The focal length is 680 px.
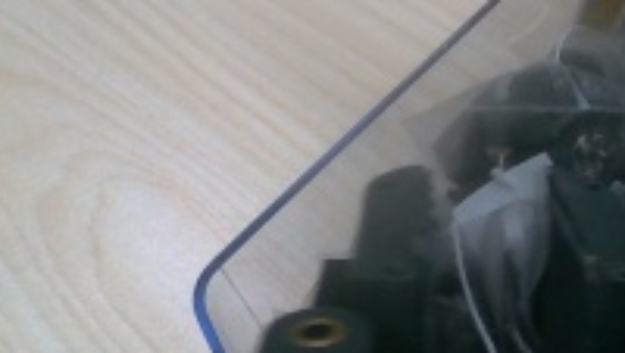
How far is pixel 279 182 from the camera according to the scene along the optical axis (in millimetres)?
188

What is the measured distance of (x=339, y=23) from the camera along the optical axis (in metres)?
0.226

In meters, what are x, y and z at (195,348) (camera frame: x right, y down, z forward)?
(-0.026, 0.039, 0.160)

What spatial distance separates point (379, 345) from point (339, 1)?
176 mm

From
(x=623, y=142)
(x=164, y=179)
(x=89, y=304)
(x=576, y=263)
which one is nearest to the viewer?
(x=576, y=263)

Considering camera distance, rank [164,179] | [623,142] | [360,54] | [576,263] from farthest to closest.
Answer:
[360,54], [164,179], [623,142], [576,263]

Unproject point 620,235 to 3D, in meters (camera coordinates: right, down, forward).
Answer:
(0.036, 0.007, 0.075)

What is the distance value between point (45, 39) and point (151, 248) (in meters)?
0.085

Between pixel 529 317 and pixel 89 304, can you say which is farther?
pixel 89 304

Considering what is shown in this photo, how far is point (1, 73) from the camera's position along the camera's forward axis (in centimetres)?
21.1

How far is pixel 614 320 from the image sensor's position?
6.9cm

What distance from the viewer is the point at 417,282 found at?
0.076m

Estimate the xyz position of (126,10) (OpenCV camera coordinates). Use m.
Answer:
(-0.058, -0.053, 0.229)

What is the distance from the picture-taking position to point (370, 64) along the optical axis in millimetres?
214

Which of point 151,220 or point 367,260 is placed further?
point 151,220

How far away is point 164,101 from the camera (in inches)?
8.08

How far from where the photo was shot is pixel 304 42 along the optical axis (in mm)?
220

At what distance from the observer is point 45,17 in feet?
0.742

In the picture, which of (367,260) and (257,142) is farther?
(257,142)

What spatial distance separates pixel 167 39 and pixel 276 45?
34 millimetres

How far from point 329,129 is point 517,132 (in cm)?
10.0

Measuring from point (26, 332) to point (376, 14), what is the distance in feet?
0.458

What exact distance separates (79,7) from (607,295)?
0.202 meters
